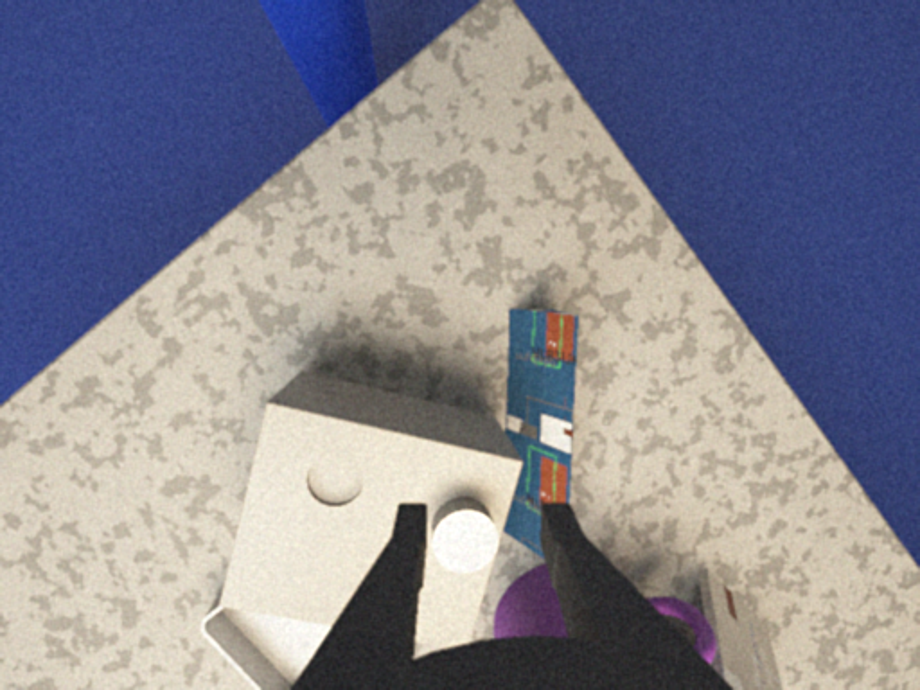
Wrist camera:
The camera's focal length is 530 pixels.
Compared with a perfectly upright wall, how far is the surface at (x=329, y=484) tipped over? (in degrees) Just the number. 90
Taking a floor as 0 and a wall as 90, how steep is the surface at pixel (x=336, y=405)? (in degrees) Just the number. 90
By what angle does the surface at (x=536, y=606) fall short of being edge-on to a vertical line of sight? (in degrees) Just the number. 0
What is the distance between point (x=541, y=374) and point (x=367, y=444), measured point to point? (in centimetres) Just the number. 11
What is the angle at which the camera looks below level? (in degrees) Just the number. 80
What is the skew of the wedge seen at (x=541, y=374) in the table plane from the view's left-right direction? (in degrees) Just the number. 89
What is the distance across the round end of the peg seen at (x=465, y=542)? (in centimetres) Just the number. 3
